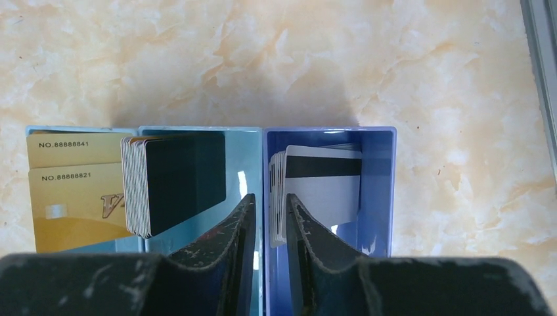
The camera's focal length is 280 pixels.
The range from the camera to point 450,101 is 22.0 cm.
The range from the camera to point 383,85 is 22.2 cm.
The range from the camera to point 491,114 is 21.9 cm.
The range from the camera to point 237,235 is 9.0 cm.
